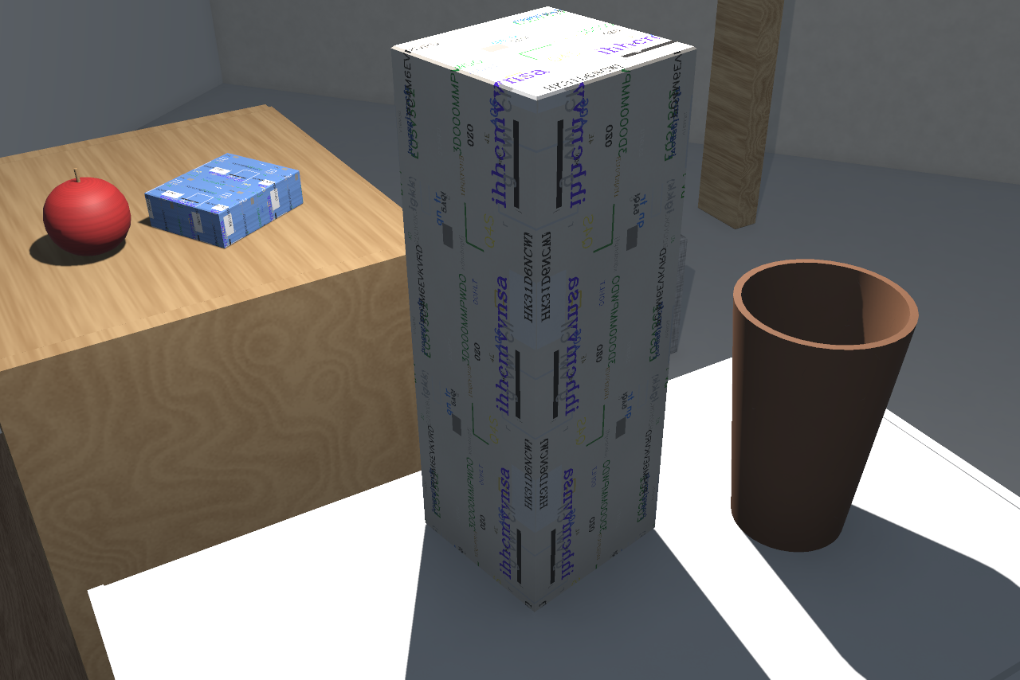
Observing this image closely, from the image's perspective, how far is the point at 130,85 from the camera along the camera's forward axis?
4.414m

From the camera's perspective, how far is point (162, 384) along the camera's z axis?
696 millimetres

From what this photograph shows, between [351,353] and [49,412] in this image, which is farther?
[351,353]

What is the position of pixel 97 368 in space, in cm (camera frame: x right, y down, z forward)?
(-26.6, 1.8, 66.6)

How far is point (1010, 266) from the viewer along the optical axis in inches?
132.92

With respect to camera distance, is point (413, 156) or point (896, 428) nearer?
point (413, 156)

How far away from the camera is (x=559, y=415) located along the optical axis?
1.183 ft

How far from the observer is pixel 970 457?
2550 mm

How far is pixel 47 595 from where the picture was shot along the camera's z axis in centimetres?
126.6

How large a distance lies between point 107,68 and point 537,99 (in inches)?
174.97

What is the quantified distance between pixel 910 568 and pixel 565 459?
0.159m

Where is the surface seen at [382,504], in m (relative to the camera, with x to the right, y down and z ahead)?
(-0.056, 0.073, 0.458)

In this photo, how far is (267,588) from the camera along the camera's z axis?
416 mm

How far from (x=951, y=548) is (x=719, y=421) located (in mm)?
121

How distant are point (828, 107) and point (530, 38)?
156.56 inches

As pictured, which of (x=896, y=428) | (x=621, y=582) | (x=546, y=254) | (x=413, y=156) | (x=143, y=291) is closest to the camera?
(x=546, y=254)

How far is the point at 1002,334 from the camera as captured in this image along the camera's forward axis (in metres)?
3.025
